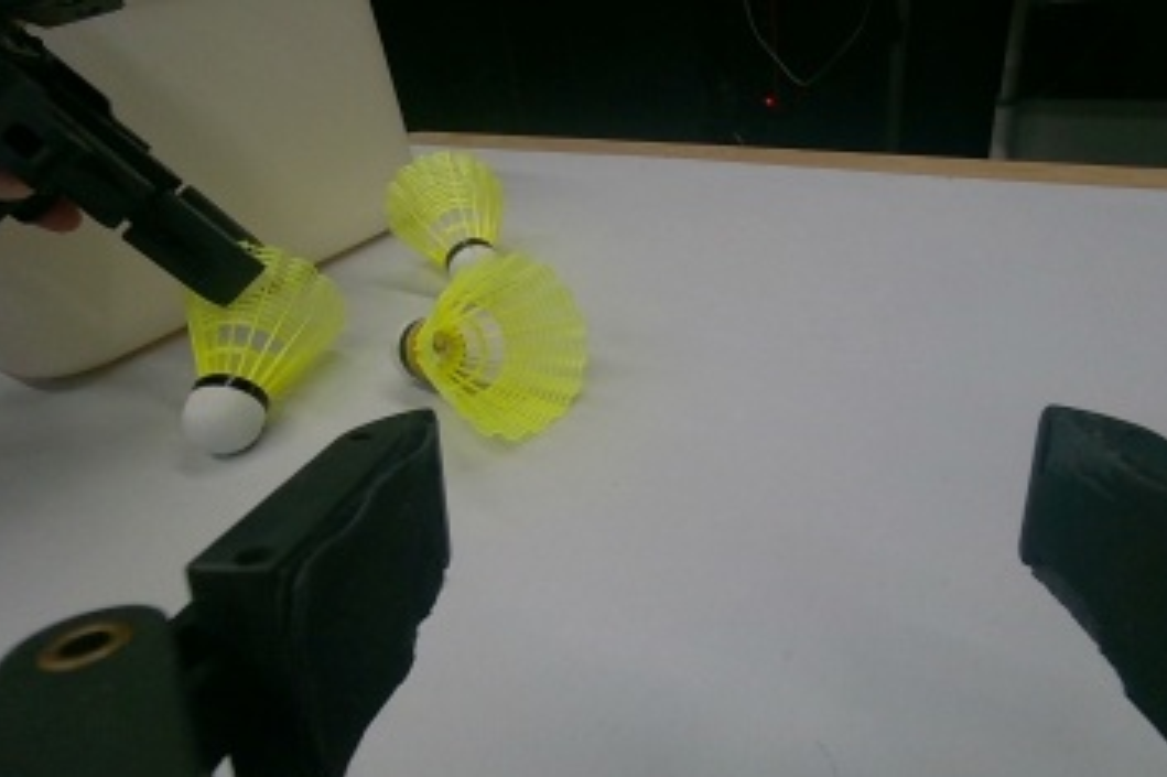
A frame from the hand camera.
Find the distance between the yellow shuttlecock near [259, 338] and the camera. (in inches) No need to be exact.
11
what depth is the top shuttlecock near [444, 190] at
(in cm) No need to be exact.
37
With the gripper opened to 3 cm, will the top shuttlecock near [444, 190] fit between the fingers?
no
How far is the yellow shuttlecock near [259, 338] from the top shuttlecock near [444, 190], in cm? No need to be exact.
13
